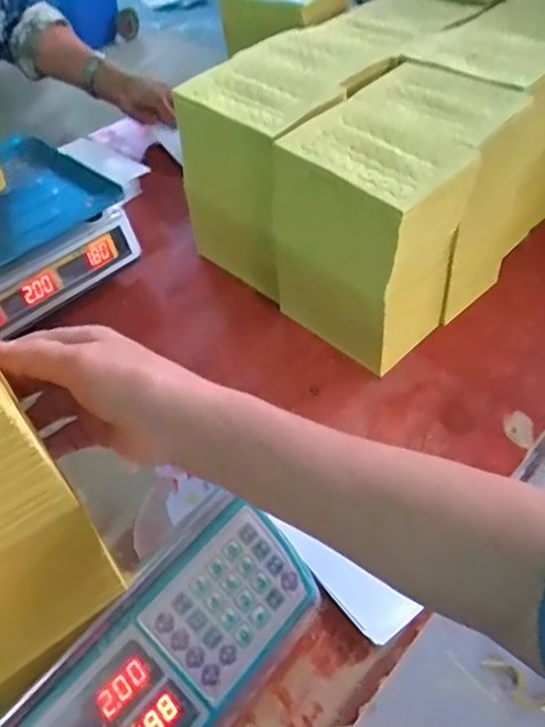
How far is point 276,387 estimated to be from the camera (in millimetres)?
654

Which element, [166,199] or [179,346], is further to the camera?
[166,199]

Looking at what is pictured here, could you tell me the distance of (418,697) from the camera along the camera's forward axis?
44.15 inches

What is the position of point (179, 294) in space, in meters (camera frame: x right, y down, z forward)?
(-0.125, -0.093, 0.767)

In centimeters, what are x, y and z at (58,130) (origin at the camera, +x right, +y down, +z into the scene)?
(-87.1, -95.2, 231.9)

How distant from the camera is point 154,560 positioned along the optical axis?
1.391ft

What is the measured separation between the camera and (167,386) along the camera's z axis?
31.3 centimetres

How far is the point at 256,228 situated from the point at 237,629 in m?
0.424

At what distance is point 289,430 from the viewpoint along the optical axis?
1.040ft

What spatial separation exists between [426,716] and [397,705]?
0.056m

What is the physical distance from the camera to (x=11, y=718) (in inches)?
14.59

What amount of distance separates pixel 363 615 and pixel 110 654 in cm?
20.3

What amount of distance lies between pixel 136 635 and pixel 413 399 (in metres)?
0.367

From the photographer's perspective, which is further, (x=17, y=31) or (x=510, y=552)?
(x=17, y=31)

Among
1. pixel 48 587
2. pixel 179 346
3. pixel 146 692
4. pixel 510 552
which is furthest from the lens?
pixel 179 346

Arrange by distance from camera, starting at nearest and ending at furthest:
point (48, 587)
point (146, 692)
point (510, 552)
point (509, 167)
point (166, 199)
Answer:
point (510, 552)
point (48, 587)
point (146, 692)
point (509, 167)
point (166, 199)

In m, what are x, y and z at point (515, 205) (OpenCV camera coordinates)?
(0.283, -0.184, 0.662)

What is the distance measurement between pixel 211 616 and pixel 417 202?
376 mm

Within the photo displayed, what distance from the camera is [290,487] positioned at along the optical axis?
32.0 cm

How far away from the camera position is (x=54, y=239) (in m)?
0.681

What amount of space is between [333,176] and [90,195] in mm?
359

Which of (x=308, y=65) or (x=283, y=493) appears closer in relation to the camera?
(x=283, y=493)

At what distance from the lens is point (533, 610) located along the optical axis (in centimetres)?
31.0
